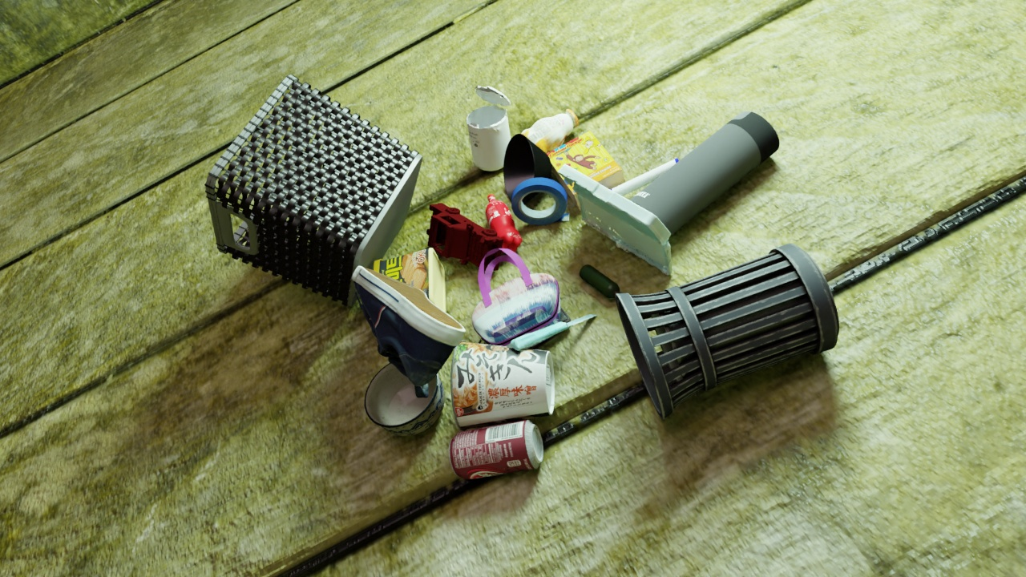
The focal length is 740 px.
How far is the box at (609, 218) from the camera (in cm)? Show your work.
Edge pixels: (560, 167), (671, 167)
Physical size across the view ≈ 16.5 cm
Apparent size = 671 - 560 = 111 px
Distance = focal length * physical size / apparent size = 740 * 16.5 / 111 = 110.0 cm
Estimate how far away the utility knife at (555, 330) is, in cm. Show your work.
Edge pixels: (509, 348), (595, 315)
Physical size across the view ≈ 12.8 cm
Apparent size = sqrt((595 - 509)^2 + (348 - 315)^2) = 92 px
Distance = focal length * physical size / apparent size = 740 * 12.8 / 92 = 103.0 cm
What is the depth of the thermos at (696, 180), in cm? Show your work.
Edge pixels: (654, 214), (768, 122)
Physical size across the view ≈ 22.4 cm
Apparent size = sqrt((768 - 654)^2 + (214 - 122)^2) = 146 px
Distance = focal length * physical size / apparent size = 740 * 22.4 / 146 = 113.5 cm
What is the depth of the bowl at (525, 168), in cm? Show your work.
Edge pixels: (511, 139), (511, 202)
Physical size across the view ≈ 10.9 cm
Apparent size = 202 - 139 = 63 px
Distance = focal length * physical size / apparent size = 740 * 10.9 / 63 = 128.0 cm
